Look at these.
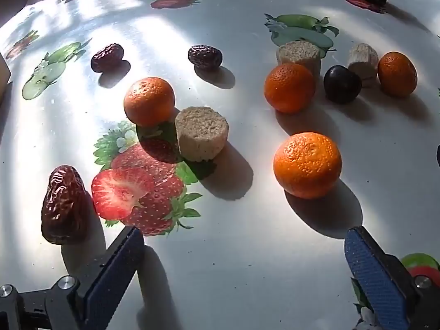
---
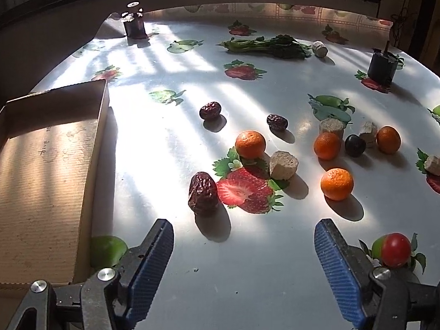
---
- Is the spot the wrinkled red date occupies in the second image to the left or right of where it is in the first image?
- Right
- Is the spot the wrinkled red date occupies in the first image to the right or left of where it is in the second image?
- Left
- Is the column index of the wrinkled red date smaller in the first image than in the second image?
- Yes
